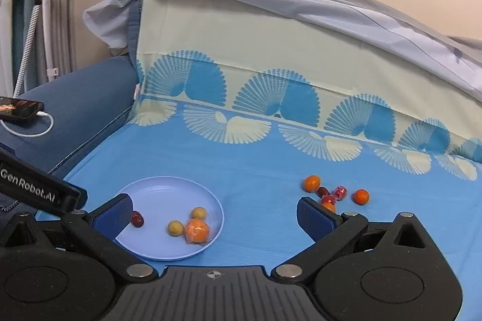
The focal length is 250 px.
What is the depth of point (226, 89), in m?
0.79
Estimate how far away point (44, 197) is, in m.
0.12
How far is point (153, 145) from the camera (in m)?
0.65
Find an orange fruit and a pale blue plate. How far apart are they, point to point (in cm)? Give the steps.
Orange fruit: at (197, 230), depth ~ 37.8 cm
Pale blue plate: at (163, 200), depth ~ 46.4 cm
Difference in the image plane ~ 7.5 cm
Depth difference = 46.4 - 37.8 = 8.6 cm
Distance = sqrt(difference in the image plane**2 + depth difference**2) = sqrt(7.5**2 + 8.6**2) = 11.4 cm
